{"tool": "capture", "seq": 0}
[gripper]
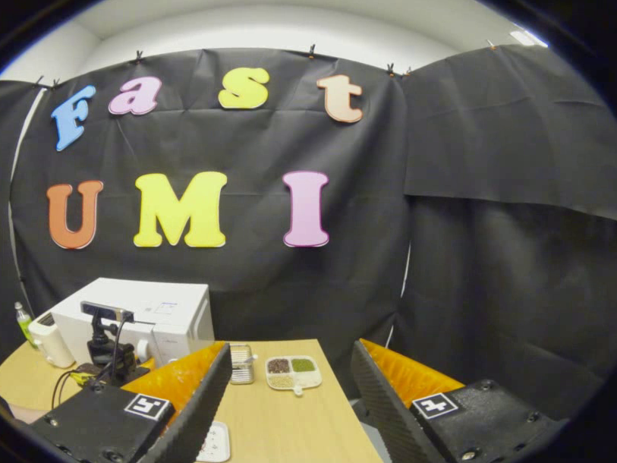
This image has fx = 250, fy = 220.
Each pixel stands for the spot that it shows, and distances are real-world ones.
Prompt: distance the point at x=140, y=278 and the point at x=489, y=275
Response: 1.234 m

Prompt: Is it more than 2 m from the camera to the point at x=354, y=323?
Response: No

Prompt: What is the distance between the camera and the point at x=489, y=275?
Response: 0.578 m

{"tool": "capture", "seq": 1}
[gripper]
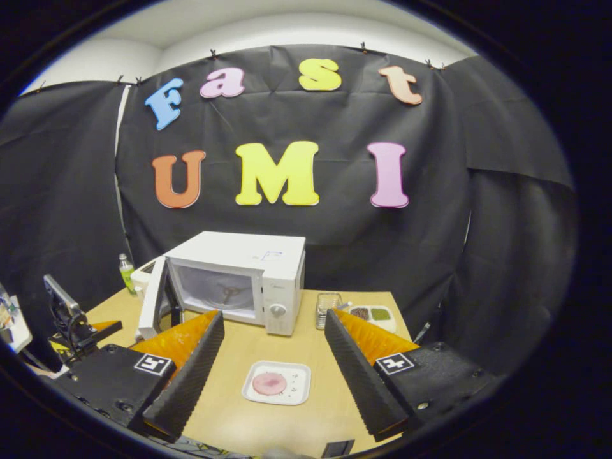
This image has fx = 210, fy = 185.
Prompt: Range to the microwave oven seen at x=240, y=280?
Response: 0.601 m

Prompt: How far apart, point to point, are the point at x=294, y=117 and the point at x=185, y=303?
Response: 0.948 m

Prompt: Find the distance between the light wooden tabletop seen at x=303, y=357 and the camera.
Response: 0.462 m

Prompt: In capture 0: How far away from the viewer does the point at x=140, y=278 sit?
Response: 0.763 m

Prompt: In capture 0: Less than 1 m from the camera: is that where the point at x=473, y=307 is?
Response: Yes

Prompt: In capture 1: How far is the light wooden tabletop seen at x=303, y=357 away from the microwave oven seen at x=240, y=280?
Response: 0.337 m

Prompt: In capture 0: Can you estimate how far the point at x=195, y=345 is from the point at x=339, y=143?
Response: 0.914 m

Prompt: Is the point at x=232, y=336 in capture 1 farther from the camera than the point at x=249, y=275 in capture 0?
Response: No

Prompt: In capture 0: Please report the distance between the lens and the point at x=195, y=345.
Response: 0.500 m

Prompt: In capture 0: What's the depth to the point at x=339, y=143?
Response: 0.883 m

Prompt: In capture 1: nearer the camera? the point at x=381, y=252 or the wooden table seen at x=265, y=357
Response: The wooden table seen at x=265, y=357

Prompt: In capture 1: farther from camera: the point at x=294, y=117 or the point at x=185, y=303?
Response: The point at x=294, y=117

